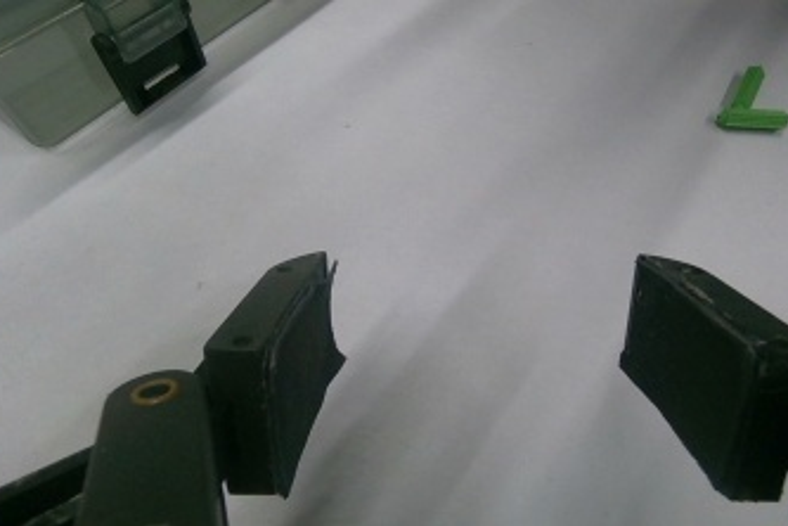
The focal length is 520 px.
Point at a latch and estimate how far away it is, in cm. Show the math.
Position in the image: (145, 41)
Opposite edges: (102, 60), (195, 33)
Size in the image = √((195 - 102)² + (60 - 33)²) = 97 px
Actual size ≈ 2.6 cm
Distance from the camera = focal length × actual size / size in the image = 520 × 2.6 / 97 = 13.9 cm
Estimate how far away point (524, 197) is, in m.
0.16
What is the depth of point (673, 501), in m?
0.12
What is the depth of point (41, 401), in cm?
11.4
